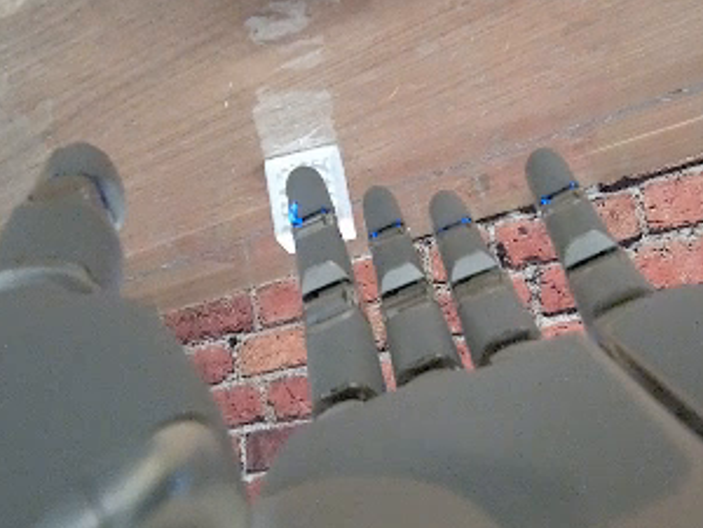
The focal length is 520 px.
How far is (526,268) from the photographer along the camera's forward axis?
0.70 metres

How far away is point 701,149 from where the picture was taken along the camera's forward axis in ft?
1.98

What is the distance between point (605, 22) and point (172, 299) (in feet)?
2.34

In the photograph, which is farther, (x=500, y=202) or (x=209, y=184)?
(x=500, y=202)

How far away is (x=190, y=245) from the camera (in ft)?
1.79

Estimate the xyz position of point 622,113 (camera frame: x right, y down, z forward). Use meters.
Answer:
(0.225, -0.115, 0.422)

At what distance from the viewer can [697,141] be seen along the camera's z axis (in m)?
0.56

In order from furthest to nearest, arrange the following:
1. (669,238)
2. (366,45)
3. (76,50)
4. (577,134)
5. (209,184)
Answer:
1. (669,238)
2. (577,134)
3. (209,184)
4. (366,45)
5. (76,50)

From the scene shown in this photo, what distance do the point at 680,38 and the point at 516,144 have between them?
151mm

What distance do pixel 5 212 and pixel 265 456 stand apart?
591mm

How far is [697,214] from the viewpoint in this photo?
63.1 centimetres

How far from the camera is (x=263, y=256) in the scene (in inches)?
26.62

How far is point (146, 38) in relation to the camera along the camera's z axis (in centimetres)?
21.5

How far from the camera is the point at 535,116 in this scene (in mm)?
390

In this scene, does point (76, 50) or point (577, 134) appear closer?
point (76, 50)

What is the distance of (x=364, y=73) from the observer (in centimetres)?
27.9

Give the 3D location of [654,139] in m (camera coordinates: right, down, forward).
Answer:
(0.310, -0.117, 0.518)

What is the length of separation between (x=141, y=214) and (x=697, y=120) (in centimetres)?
50.7

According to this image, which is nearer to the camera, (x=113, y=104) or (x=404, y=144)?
(x=113, y=104)

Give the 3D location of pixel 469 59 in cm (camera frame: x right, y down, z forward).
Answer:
(6.6, -10.5, 28.7)

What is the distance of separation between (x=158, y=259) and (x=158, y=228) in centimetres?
10.7

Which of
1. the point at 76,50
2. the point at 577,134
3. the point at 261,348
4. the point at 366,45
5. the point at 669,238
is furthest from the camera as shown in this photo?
the point at 261,348

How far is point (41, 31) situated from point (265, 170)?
0.19 meters
